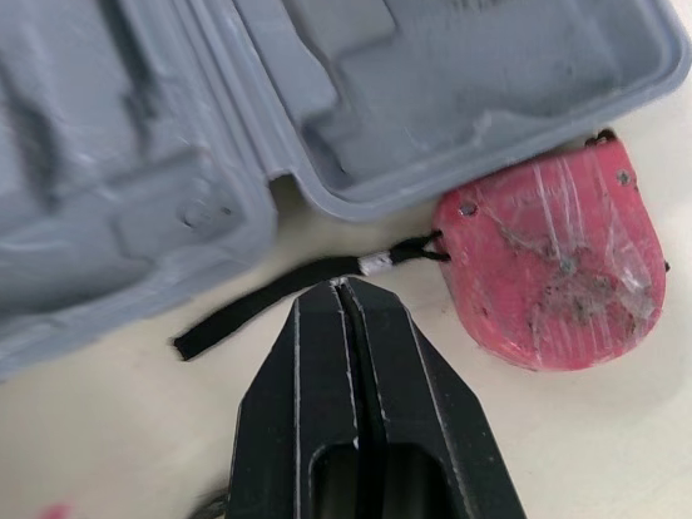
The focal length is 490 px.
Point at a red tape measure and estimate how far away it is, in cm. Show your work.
Position in the image: (547, 273)
Edges: (518, 166), (591, 365)
Apparent size = sqrt((591 - 518)**2 + (365 - 166)**2) = 212 px
Real size ~ 5.7 cm
Distance = focal length * real size / apparent size = 490 * 5.7 / 212 = 13.2 cm
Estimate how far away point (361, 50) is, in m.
0.145
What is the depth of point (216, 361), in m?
0.128
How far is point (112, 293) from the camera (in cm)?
12.3
